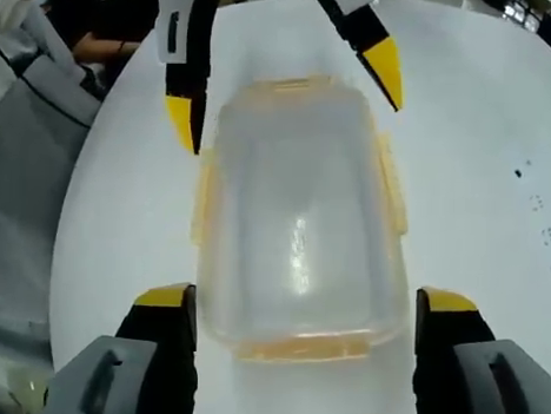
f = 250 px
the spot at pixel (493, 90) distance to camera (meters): 0.233
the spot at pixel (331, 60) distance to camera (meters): 0.286
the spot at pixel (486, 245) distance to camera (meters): 0.166
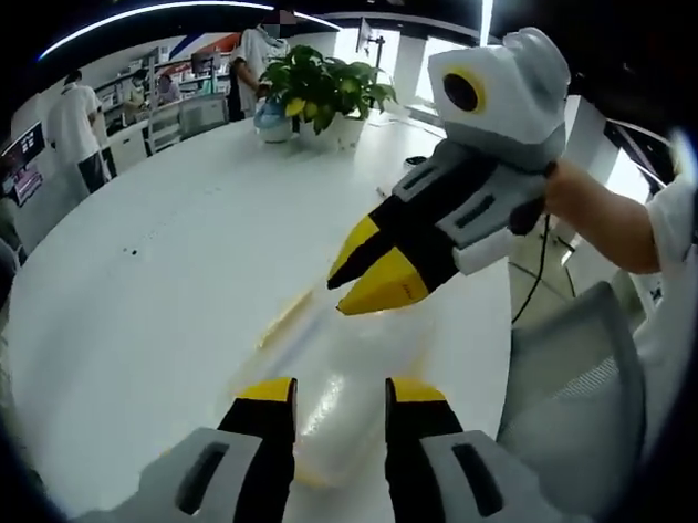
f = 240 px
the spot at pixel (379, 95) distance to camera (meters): 0.535
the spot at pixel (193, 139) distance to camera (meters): 0.723
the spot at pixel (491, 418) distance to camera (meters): 0.188
